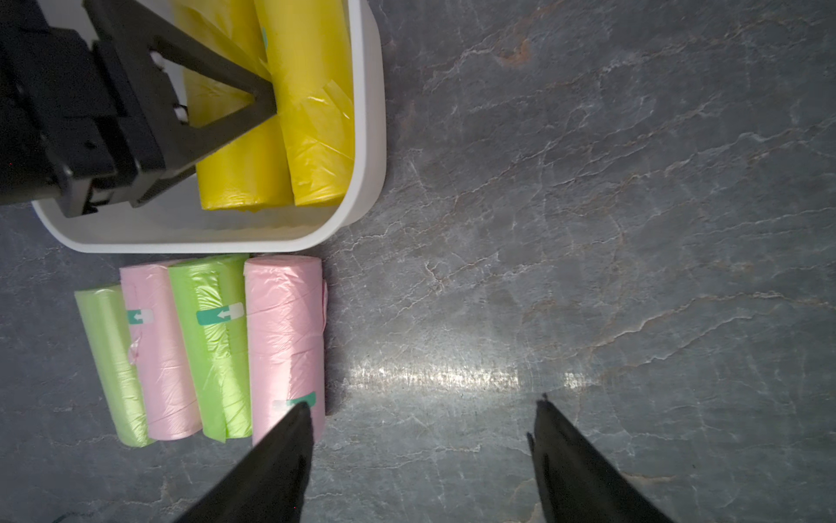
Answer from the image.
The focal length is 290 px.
### What distance is the green roll at [207, 282] from the robot's fingertips? (in millimetres) A rough figure will do. Answer in a sentence.
It's 184 mm.

### how far to the pink roll at [158, 349] from the fingertips
(in millimetres) A rough figure will do. Tell me briefly.
230 mm, roughly.

### how do i move the hand so it points straight at the yellow roll at [303, 26], left/right and up/down
(in millimetres) A rough figure will do. Answer in a sentence.
You'd go 63 mm left and 120 mm up.

### What's the approach distance from the fingertips to the yellow roll at [303, 26]? (in millimetres) A rough figure will do. Tell me briefly.
Approximately 128 mm.

